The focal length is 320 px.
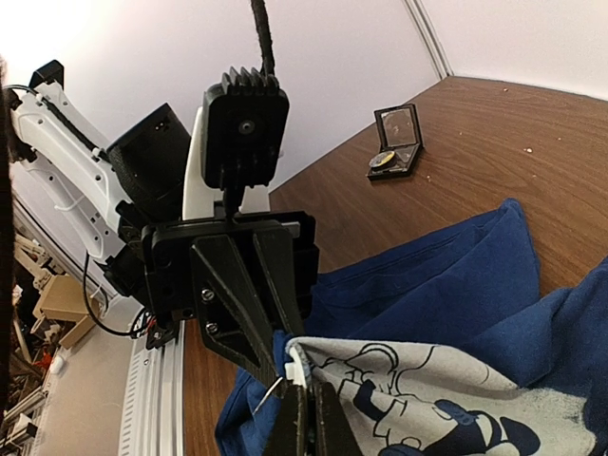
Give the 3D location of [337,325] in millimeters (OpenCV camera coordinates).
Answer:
(28, 96, 300)

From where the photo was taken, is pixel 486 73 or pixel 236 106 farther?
pixel 486 73

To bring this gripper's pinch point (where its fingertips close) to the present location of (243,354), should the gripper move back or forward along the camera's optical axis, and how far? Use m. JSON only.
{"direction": "forward", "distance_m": 0.046}

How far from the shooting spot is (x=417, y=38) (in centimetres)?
65.5

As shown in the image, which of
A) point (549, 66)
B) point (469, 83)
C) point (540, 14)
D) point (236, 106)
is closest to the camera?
point (236, 106)

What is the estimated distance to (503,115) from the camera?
417 mm

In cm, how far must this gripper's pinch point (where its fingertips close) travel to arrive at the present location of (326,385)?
1.0

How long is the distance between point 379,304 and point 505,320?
5.60 inches

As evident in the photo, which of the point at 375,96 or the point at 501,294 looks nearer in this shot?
the point at 501,294

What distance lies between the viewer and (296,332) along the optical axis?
0.12 metres

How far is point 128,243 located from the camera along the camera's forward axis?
10.80 inches

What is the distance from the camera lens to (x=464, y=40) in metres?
0.56

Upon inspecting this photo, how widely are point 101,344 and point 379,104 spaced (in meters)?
0.81

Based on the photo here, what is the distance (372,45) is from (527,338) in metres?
0.68

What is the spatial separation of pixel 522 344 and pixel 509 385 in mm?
24

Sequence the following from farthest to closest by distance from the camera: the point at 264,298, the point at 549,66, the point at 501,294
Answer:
the point at 549,66, the point at 501,294, the point at 264,298

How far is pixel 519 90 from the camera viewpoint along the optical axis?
44.2 cm

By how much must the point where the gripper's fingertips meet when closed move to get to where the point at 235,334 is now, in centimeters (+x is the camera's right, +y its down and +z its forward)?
(-4.0, 0.2, 6.5)

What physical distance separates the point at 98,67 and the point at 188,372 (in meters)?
0.58

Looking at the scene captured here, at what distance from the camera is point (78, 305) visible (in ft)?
2.13

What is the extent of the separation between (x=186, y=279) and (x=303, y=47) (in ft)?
1.94

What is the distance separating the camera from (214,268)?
0.14 meters

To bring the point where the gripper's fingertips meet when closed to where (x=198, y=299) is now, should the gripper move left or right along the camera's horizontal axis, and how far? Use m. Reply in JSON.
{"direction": "left", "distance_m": 0.058}

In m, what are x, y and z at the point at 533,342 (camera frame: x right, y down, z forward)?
(0.125, 0.065, 0.141)

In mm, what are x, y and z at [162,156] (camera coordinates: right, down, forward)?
(-100, -47, 202)

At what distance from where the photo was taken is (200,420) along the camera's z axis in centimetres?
29.5

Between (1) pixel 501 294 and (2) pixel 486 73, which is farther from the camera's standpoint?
(2) pixel 486 73
